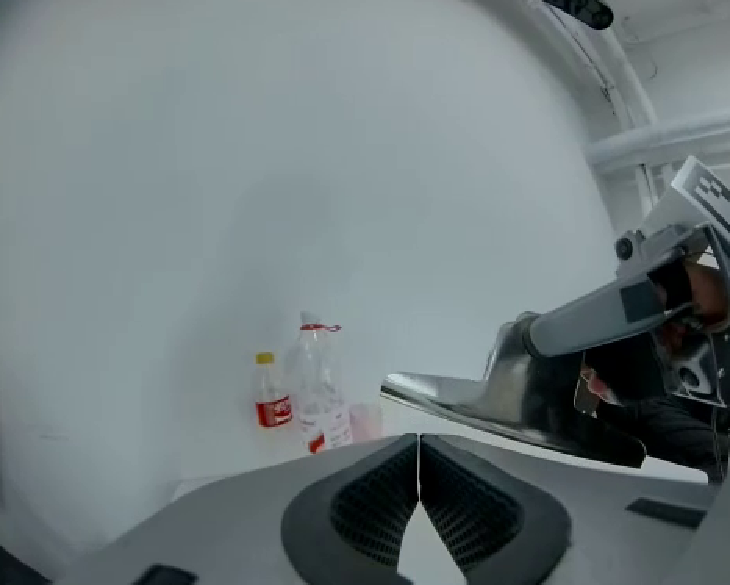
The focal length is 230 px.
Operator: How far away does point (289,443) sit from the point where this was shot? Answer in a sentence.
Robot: Point (289,443) is at a depth of 13.9 inches.
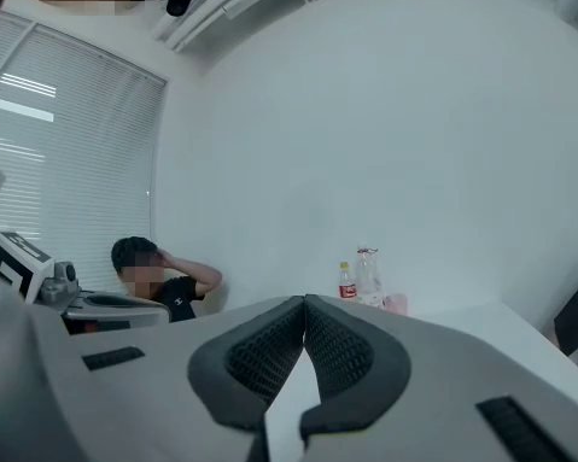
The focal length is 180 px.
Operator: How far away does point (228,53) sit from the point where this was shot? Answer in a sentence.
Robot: Point (228,53) is at a depth of 41.7 inches.
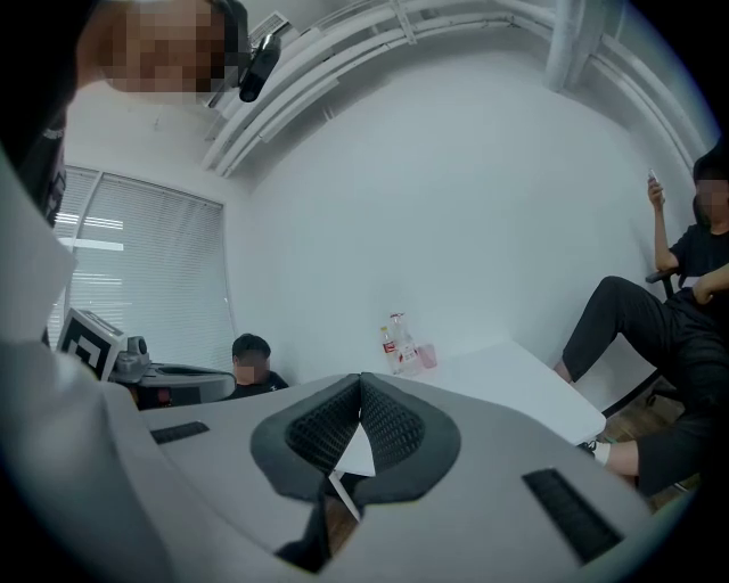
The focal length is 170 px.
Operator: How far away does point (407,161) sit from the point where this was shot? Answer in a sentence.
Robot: Point (407,161) is at a depth of 32.7 inches.
